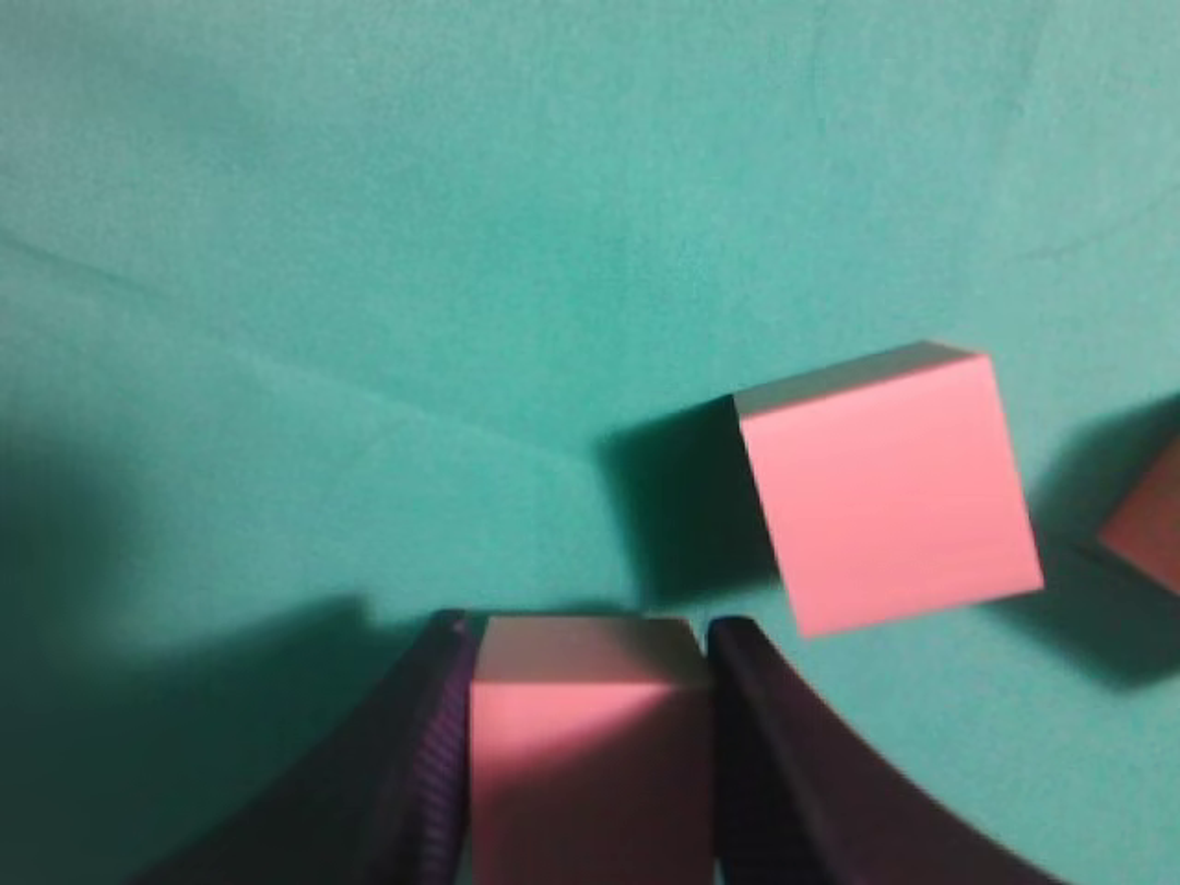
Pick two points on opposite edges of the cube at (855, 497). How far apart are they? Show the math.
True size ~ 3.0 cm
Edges: (766, 520), (1013, 457)
Size in the image = sqrt((1013 - 766)**2 + (520 - 457)**2) = 255 px
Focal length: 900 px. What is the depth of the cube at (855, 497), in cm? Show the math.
Distance = focal length * true size / size in the image = 900 * 3.0 / 255 = 10.6 cm
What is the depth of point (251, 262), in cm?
14.9
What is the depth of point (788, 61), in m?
0.13
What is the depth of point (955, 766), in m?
0.15
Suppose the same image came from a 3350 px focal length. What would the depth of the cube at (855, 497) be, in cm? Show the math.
Distance = focal length * true size / size in the image = 3350 * 3.0 / 255 = 39.4 cm
